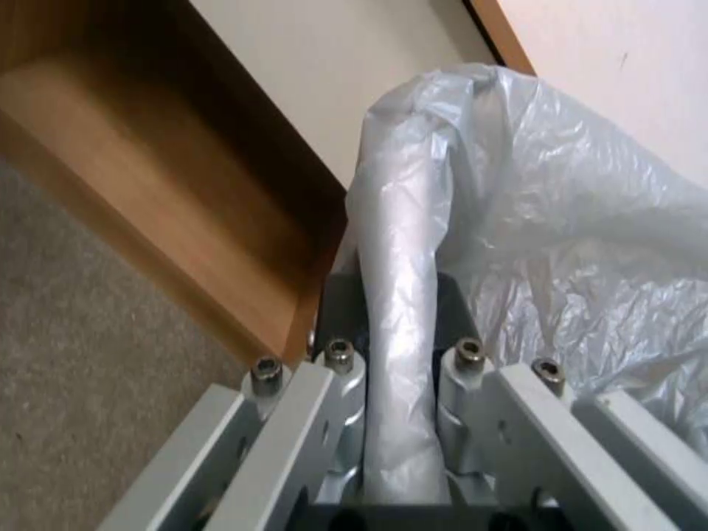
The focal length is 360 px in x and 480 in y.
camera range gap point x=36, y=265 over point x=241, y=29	10cm
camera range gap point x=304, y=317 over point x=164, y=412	7cm
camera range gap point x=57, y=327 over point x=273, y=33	9cm
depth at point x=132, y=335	40cm
